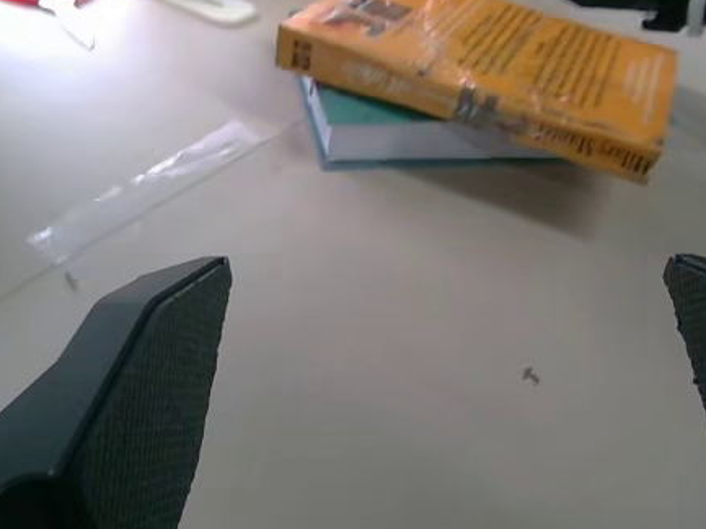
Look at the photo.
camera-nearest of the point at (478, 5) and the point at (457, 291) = point at (457, 291)
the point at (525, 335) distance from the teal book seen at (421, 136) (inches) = 5.3
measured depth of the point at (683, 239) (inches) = 14.9
